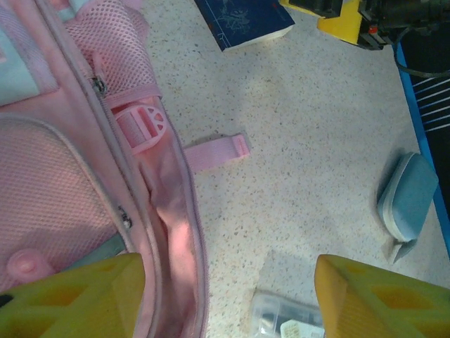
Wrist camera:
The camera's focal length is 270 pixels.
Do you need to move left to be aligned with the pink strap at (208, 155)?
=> yes
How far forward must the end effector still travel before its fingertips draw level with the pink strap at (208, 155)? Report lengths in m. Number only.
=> 0.196
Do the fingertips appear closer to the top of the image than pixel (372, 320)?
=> yes
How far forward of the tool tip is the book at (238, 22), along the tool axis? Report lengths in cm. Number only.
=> 32.7
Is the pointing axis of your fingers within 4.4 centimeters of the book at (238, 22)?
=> no
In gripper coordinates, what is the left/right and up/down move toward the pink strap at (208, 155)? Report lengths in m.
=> 0.022 to the left, 0.046 down
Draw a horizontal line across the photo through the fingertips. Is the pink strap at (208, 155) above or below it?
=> above
